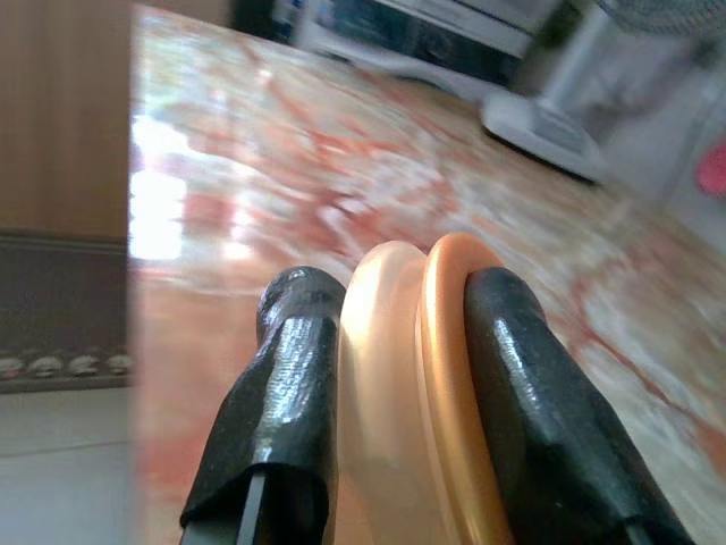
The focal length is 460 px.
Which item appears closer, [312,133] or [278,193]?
[278,193]

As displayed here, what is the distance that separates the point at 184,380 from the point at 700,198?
104.8 centimetres

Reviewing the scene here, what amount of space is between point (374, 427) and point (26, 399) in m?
1.039

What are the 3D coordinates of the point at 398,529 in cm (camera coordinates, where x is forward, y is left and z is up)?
(7.2, -0.5, -4.1)

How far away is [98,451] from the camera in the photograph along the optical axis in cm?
85.3

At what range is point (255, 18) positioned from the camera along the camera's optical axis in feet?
3.211

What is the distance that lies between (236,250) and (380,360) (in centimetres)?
24.7

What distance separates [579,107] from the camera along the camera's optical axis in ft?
3.414

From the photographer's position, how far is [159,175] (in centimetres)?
34.2

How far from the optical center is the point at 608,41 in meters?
0.789

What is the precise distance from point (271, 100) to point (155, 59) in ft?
0.444

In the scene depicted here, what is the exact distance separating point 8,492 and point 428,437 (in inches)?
39.49

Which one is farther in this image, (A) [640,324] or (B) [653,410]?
(A) [640,324]

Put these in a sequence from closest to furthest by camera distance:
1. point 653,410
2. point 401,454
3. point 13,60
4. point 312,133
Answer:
point 401,454 < point 653,410 < point 312,133 < point 13,60

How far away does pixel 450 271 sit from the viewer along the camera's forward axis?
93mm

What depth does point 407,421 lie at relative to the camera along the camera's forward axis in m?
0.073

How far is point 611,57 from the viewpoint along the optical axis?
0.997 metres

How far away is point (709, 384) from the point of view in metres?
0.391

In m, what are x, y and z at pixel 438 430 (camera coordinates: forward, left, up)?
(0.070, -0.011, -0.024)

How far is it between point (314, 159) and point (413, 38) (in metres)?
0.704

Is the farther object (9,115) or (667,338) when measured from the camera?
(9,115)

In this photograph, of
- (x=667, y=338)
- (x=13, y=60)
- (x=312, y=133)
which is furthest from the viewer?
(x=13, y=60)

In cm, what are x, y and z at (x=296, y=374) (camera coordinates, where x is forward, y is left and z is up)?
(6.7, 1.0, -1.5)
